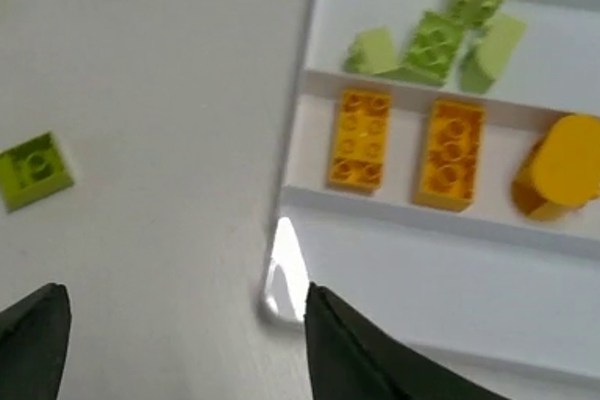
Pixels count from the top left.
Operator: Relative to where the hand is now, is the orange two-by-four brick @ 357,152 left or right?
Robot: right
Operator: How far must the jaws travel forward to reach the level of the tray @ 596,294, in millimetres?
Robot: about 125 mm
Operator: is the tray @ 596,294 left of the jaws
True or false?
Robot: false
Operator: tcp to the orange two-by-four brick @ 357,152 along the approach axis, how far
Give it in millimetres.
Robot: about 200 mm
